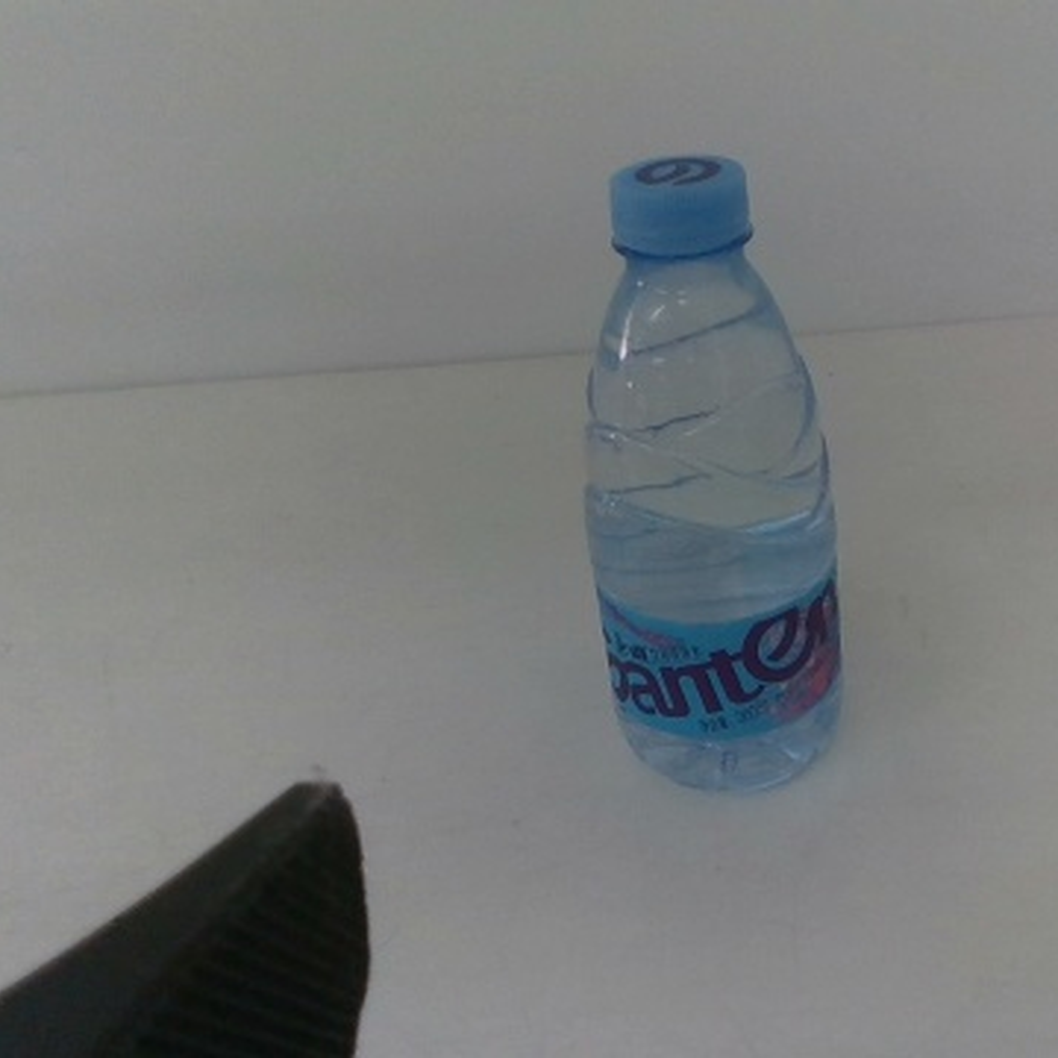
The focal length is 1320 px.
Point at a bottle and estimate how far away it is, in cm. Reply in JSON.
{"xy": [706, 451], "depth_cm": 31.5}
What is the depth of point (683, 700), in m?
0.345
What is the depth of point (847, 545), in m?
0.474
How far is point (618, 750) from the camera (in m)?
0.385
